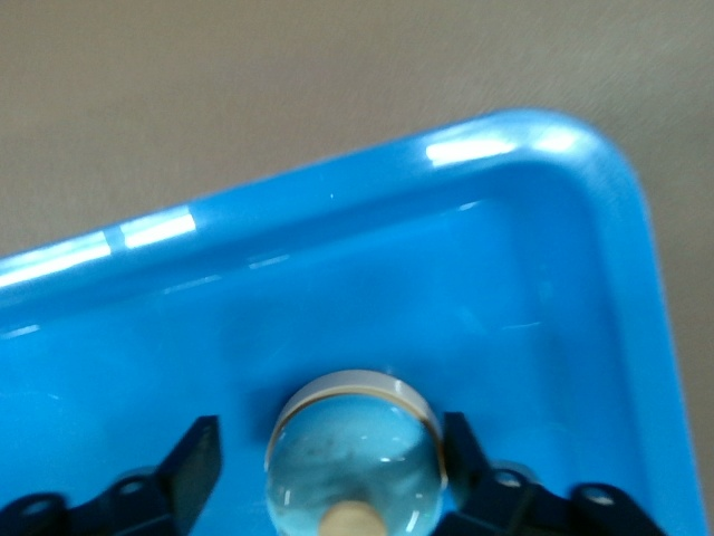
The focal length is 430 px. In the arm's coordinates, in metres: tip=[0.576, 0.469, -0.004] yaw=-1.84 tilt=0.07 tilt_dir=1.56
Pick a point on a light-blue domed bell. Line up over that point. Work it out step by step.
Light-blue domed bell: at (355, 458)
Going straight down, the gripper lands at: (331, 427)
Gap right in the image ≈ 0.012 m
Gap up in the image ≈ 0.014 m (measured in the arm's xy plane; from this camera angle, the point appears below the landing spot)
Image right, in the arm's axes = (cos(yaw), sin(yaw)) = (cos(-1.84), sin(-1.84)) = (-0.266, -0.964)
Image up, in the arm's axes = (-sin(yaw), cos(yaw)) = (0.964, -0.266)
Move = gap right × image right + gap up × image up = 0.012 × (-0.266, -0.964) + 0.014 × (0.964, -0.266) = (0.010, -0.015) m
Goal = tip + move = (0.576, 0.469) + (0.010, -0.015) = (0.586, 0.454) m
Distance to move = √(0.010² + (-0.015)²) = 0.018 m
Lined up before the move (within 0.02 m)? 0.018 < 0.02, so yes
